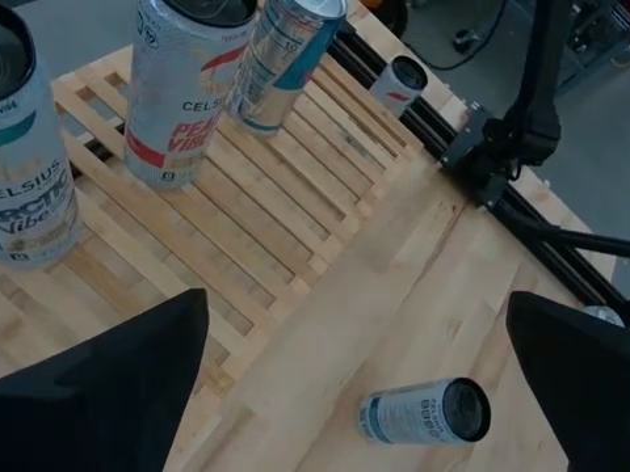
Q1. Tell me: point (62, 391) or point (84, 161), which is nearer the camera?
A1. point (62, 391)

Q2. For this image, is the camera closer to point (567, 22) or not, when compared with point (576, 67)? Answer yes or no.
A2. yes

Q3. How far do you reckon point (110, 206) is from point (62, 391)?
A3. ~28.3 centimeters

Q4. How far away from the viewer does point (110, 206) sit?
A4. ~31.3 centimeters

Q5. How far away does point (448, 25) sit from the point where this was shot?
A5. ~269.9 centimeters

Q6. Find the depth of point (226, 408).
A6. ~44.0 centimeters

